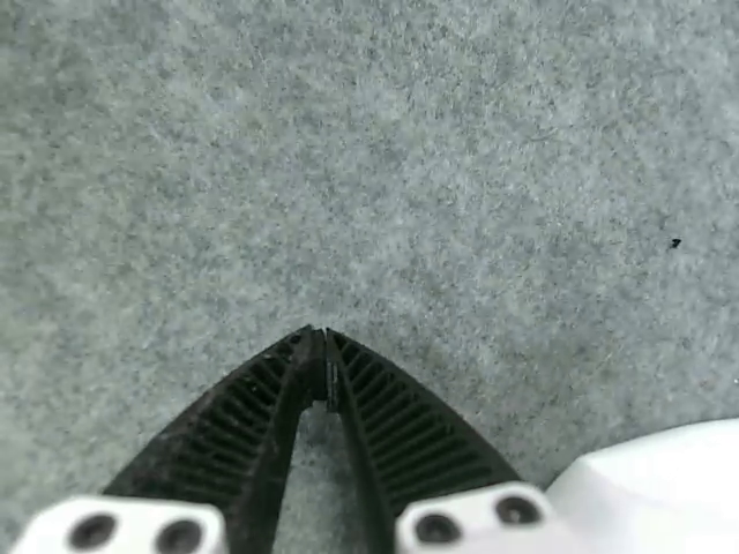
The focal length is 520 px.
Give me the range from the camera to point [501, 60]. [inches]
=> 5.8 in
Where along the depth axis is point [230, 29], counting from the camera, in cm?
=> 13.4 cm
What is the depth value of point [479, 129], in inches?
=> 5.7 in
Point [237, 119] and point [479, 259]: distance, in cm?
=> 7.4 cm
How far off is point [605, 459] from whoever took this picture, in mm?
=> 144 mm
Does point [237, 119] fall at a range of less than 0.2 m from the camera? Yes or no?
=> Yes
